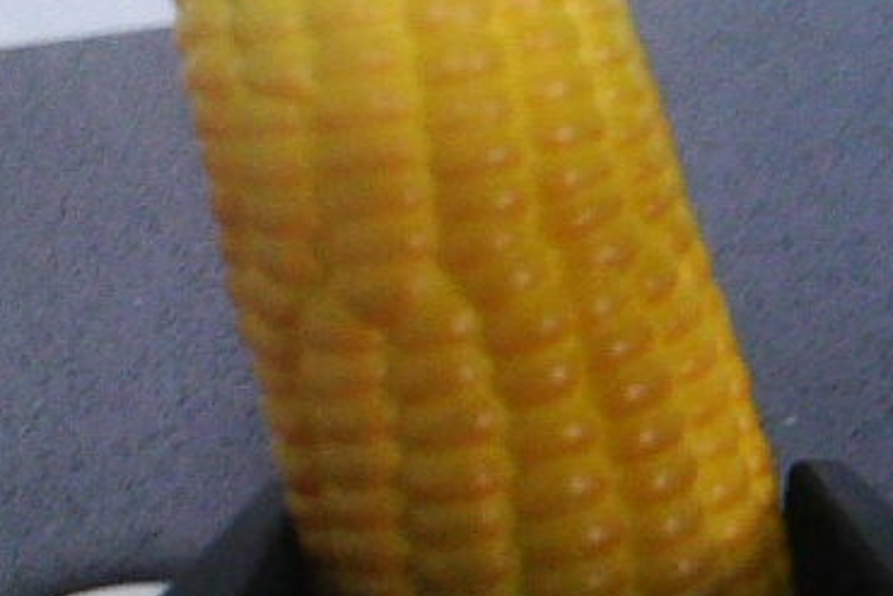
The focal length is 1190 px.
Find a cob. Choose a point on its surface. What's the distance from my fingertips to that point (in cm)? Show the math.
Where the fingertips would meet: at (554, 551), depth ≈ 12.0 cm
Cob: at (464, 329), depth ≈ 9.1 cm
Forward = object depth - fingertip depth = 9.1 - 12.0 = -2.9 cm
Right of the fingertips ≈ -0.7 cm
Down from the fingertips ≈ -2.4 cm
Distance = √(forward² + right² + down²) = √((-2.9)² + (-0.7)² + (-2.4)²) = 3.8 cm
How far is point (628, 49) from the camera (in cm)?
10.1
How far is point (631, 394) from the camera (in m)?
0.095
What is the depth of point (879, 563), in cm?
9.4
